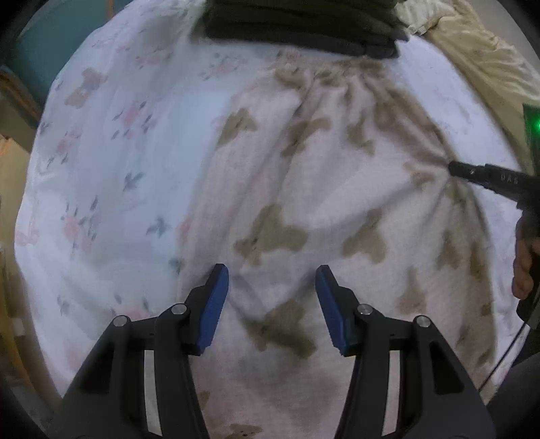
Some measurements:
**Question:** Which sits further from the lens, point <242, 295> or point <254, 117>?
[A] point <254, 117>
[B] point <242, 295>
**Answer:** [A]

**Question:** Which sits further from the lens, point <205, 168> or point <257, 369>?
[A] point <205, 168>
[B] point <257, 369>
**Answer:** [A]

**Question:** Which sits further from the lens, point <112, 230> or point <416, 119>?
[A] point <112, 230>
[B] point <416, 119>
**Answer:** [B]

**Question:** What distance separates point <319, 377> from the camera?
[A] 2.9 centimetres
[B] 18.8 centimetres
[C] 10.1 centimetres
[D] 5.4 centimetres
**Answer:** [C]

